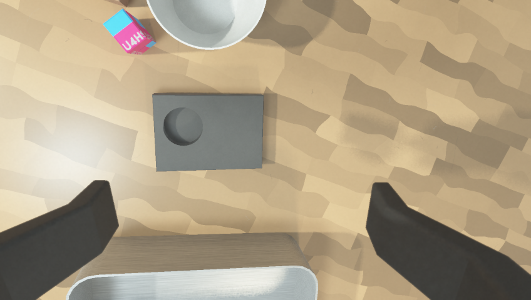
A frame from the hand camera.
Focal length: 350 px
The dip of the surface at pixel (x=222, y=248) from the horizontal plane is 90 degrees.
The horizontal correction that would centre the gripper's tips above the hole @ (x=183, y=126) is 2.9 cm.
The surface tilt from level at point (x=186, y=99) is 0 degrees.
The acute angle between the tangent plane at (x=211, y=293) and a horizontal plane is 0 degrees.
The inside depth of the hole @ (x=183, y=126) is 0.9 cm.
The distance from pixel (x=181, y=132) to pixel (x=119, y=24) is 9.5 cm.
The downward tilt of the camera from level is 72 degrees.
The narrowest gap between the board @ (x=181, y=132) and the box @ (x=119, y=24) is 3.0 cm.
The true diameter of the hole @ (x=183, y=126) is 3.0 cm.
